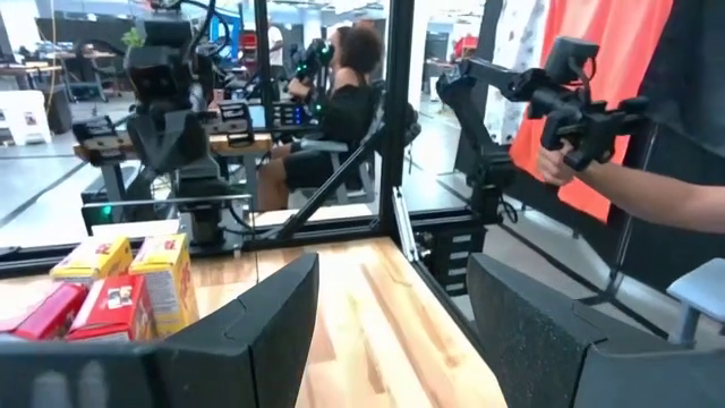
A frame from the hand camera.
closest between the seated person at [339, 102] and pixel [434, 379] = pixel [434, 379]
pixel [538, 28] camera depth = 3.3 metres
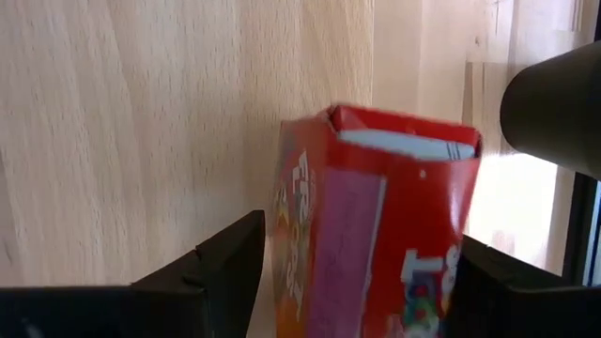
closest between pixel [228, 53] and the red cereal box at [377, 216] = the red cereal box at [377, 216]
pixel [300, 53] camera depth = 0.2 metres
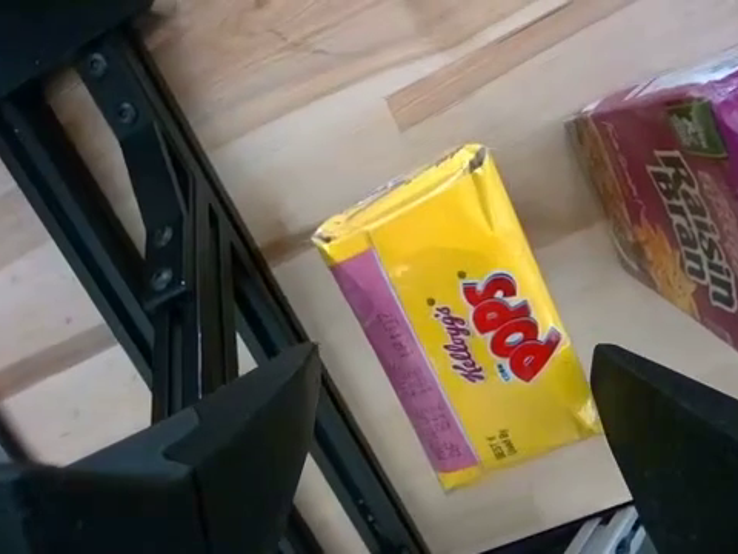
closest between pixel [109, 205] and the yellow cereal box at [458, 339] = the yellow cereal box at [458, 339]
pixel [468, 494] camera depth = 0.3 metres
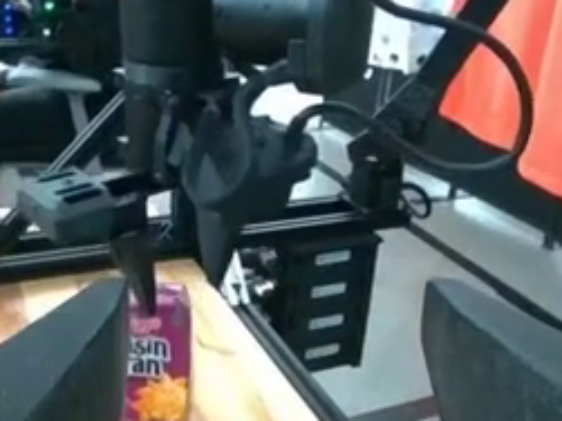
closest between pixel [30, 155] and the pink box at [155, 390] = the pink box at [155, 390]
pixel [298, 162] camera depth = 0.4 metres
